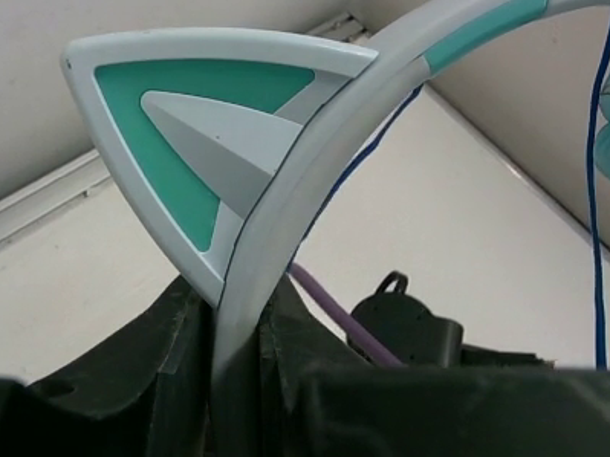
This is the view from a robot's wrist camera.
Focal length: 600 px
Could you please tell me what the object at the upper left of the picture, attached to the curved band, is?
A cat-ear-shaped piece
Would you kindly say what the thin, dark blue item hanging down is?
A cord or cable
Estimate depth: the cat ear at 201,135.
Measured from the camera, the cat ear at 201,135 is 10.3 cm away.
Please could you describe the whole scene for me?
A pale grey and teal headband with a pointed ear-shaped decoration is held up close to the camera by a dark gripper. A blue cord hangs at the right, and a purple cord-like strip and a black object are visible behind the band. The background is made up of plain, pale surfaces.
